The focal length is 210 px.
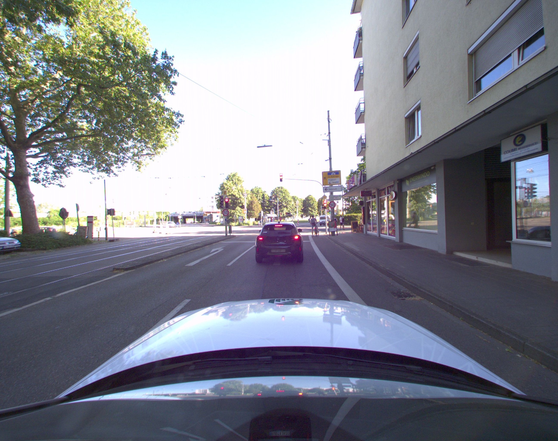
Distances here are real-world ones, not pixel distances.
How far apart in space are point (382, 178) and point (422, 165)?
2.56m

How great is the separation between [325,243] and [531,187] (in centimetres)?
874

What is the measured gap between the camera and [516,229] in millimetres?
4949

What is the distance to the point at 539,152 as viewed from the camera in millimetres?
4299

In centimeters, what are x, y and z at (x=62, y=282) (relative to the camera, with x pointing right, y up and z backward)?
(-553, -157, -524)

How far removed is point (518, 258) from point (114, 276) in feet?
33.2

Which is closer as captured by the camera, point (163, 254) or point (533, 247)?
point (533, 247)

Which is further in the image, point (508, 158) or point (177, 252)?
point (177, 252)

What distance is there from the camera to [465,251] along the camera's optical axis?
6757mm

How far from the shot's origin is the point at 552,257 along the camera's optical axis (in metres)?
3.99

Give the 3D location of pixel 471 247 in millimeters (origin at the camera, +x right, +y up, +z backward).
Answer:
(6265, -911, -6953)

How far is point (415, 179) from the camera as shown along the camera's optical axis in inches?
357

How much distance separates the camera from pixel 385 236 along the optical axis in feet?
41.6

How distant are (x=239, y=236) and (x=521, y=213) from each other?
1728cm

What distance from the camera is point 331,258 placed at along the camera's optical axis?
7853 millimetres

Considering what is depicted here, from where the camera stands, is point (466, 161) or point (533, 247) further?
point (466, 161)

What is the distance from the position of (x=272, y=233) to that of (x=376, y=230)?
9.88 meters

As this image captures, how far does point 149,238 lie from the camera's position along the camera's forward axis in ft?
66.3

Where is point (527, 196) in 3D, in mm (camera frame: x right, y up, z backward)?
(5412, 492, -4619)

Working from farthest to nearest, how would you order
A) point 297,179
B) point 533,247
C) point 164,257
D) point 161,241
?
point 297,179 → point 161,241 → point 164,257 → point 533,247

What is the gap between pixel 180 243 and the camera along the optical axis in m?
14.1

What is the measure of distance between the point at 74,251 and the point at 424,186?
18.9m

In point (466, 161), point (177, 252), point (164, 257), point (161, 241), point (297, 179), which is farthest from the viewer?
point (297, 179)
